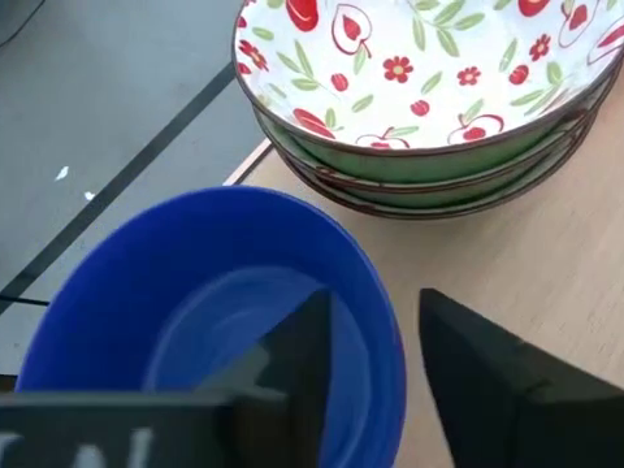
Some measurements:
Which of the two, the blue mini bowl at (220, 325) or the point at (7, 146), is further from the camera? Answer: The more distant is the point at (7, 146).
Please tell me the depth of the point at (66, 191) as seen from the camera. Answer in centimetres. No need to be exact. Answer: It's about 160cm away.
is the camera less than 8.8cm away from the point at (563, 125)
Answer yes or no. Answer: No
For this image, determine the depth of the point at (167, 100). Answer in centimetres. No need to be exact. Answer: 165cm, roughly.
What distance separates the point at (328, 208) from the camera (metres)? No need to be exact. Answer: The depth is 0.20m.
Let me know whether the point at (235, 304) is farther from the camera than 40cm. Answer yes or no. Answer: No
